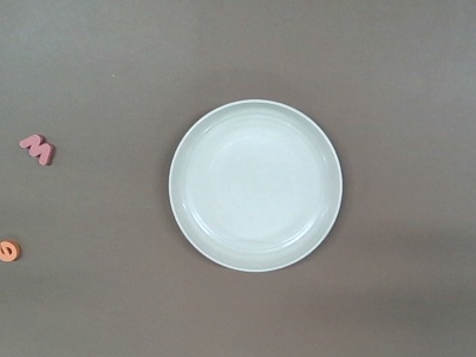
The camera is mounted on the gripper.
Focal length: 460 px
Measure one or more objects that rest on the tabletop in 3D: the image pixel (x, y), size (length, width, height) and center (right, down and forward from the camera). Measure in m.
white plate: [255, 186], [0.195, 0.193, 0.018], [0.021, 0.011, 0.541] m

